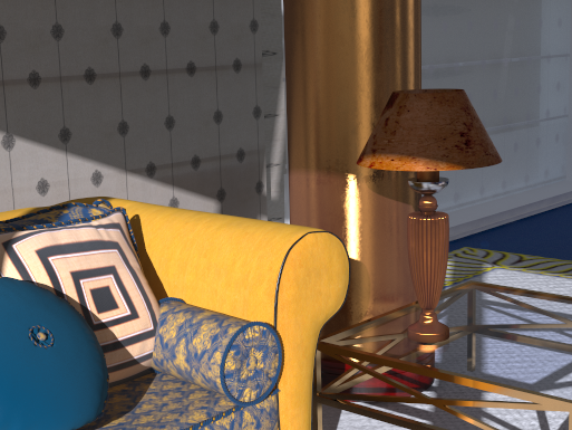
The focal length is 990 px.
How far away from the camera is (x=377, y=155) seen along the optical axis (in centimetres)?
298

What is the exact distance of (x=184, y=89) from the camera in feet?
16.9

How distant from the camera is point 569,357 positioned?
10.9m

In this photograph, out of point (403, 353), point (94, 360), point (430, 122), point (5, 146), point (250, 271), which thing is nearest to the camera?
point (94, 360)

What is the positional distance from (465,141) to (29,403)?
1497mm

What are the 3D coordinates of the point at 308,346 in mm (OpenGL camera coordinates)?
(60, -354, -2660)

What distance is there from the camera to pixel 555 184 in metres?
7.98

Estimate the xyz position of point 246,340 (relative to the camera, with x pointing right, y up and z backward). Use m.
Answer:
(-0.10, -0.31, -2.46)

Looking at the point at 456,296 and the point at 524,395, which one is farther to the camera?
the point at 456,296

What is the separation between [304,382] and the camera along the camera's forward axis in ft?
8.74

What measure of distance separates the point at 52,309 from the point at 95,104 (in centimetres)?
258

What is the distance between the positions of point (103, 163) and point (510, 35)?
12.1 feet

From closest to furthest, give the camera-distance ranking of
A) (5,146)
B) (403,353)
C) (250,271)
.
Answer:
(250,271) → (5,146) → (403,353)

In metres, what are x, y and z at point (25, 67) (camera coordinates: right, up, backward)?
(-1.17, 0.66, -4.42)

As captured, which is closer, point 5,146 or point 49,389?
point 49,389

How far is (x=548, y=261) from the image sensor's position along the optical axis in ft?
18.8

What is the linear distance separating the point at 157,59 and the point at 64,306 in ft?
9.32

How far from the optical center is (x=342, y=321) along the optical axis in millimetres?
3603

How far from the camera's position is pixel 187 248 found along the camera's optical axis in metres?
2.81

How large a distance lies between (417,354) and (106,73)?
23.4 ft

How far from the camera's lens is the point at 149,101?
16.4 ft

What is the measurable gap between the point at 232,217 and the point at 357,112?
793 millimetres

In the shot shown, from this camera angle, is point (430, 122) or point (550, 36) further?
point (550, 36)
